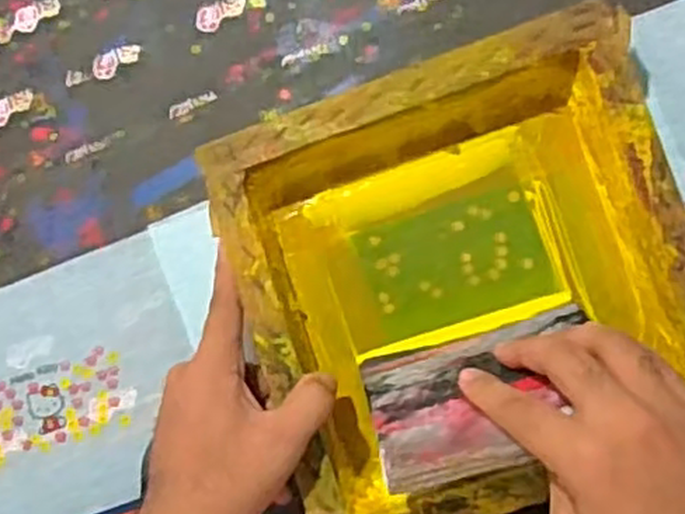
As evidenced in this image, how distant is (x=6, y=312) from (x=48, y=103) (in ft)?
0.45

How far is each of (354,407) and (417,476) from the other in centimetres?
10.3

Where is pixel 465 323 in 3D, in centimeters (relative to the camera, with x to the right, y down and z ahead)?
(7.1, 3.9, 48.5)

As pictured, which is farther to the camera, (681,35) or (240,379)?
(681,35)

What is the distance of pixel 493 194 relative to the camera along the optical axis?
19.44 inches

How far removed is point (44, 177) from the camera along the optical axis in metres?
0.53

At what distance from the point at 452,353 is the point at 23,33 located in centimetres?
34.7

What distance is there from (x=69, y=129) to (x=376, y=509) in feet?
1.00

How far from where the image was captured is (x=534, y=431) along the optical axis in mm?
366

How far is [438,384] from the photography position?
43.8 centimetres

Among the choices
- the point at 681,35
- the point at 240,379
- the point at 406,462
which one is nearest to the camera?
the point at 406,462

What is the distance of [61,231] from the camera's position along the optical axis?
52.1cm

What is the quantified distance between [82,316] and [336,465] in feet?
0.60

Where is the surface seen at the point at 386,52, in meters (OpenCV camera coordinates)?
(0.027, -0.124, 0.518)

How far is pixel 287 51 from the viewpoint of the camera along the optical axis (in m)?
0.52

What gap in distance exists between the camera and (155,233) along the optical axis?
515mm

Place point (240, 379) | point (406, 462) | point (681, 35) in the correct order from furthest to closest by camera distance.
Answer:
point (681, 35) > point (240, 379) > point (406, 462)

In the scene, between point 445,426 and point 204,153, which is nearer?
point 445,426

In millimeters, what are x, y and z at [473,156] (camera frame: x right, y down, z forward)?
(77, -59, 496)

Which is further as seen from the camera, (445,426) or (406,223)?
(406,223)

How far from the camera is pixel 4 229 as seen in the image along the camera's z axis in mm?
532

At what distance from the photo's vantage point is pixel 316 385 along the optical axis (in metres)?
0.44

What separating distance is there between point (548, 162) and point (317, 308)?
0.526 ft
